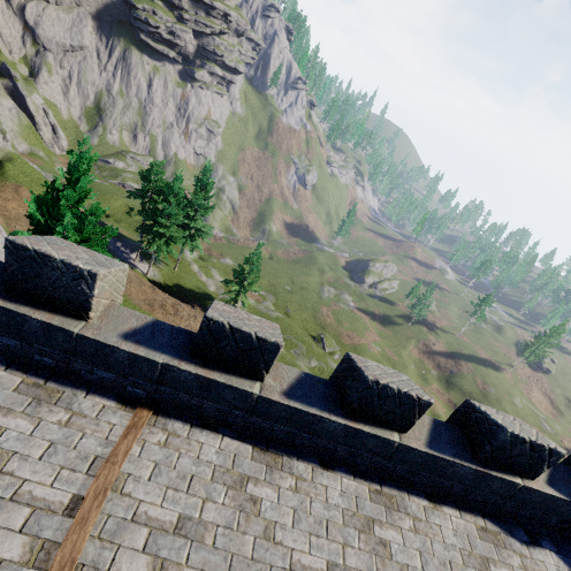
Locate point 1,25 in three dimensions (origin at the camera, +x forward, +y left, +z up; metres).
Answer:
(60.15, 45.18, 41.36)

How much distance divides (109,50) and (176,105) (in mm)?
14304

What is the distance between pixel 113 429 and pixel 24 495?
1.30m

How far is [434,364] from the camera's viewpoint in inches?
2872

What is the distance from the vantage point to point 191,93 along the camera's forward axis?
79.5 metres

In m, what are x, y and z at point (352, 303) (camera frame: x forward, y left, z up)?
(75.30, -13.93, -3.74)

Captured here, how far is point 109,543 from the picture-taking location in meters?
4.59

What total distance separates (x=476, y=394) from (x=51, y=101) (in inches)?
3626

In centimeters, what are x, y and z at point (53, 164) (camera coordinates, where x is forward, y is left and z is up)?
(5888, 3635, 1902)

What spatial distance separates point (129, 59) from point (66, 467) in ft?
278

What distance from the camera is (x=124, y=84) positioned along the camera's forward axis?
72148mm

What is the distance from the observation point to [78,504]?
15.8ft

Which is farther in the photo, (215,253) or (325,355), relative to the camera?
(215,253)

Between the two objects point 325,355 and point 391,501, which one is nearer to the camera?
point 391,501

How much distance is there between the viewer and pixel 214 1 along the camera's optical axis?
7281cm

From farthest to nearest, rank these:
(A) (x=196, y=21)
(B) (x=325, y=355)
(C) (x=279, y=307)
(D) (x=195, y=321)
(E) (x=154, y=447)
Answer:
(A) (x=196, y=21) → (C) (x=279, y=307) → (B) (x=325, y=355) → (D) (x=195, y=321) → (E) (x=154, y=447)

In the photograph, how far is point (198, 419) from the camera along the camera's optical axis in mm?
6485

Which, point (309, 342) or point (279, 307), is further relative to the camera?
point (279, 307)

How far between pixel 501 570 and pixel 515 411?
73828mm

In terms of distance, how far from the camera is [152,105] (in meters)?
74.9

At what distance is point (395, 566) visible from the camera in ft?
18.8

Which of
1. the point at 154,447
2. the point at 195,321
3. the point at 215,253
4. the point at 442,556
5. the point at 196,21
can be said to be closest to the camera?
the point at 154,447

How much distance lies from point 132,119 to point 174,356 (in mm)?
80326
